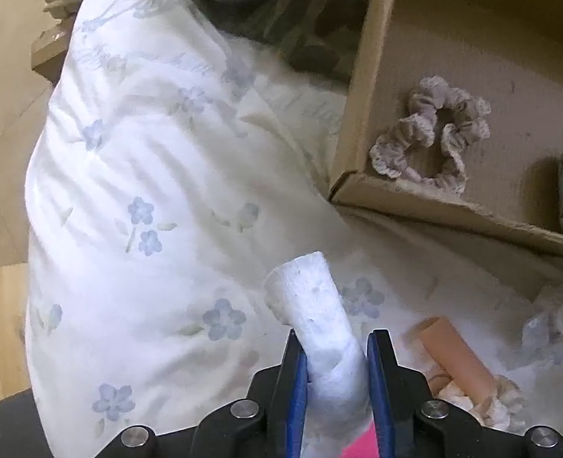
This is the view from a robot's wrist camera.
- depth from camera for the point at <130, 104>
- About 0.213 metres
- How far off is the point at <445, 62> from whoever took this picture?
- About 0.206 metres
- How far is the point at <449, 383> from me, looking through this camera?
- About 0.160 metres
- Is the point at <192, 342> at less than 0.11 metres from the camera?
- No
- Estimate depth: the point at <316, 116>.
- About 0.212 metres
